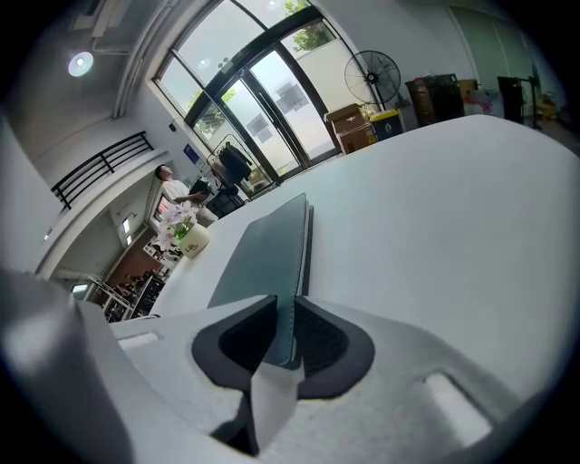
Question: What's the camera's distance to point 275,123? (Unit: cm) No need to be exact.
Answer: approx. 227 centimetres

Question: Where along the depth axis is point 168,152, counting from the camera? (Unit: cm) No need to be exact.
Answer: approx. 269 centimetres

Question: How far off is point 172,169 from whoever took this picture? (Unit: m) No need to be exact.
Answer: approx. 3.06 metres

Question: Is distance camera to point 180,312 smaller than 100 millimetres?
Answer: no

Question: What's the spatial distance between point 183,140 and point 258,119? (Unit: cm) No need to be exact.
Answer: approx. 188 centimetres

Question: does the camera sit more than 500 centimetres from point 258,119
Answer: no

